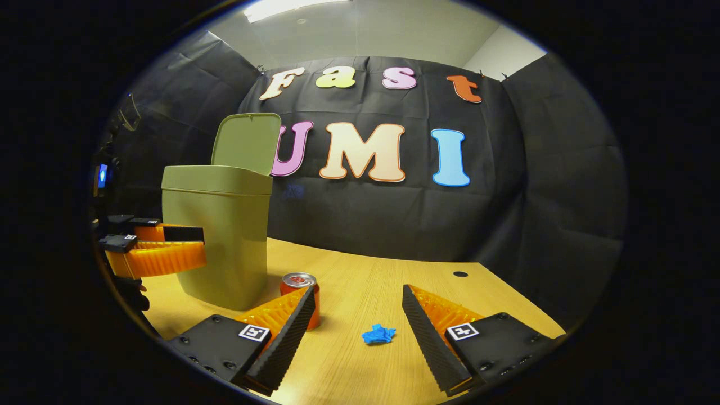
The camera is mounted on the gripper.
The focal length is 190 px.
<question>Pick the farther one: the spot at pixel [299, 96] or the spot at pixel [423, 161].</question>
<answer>Looks like the spot at pixel [299, 96].</answer>
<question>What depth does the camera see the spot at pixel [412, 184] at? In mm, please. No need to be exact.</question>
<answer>The spot at pixel [412, 184] sits about 698mm away.</answer>
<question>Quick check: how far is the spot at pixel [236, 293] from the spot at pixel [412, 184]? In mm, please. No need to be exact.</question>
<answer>About 699mm apart.</answer>
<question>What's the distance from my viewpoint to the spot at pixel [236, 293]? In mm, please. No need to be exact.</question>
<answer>The depth is 224mm.</answer>
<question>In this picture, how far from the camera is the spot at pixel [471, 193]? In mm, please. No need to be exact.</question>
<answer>Close to 648mm.</answer>
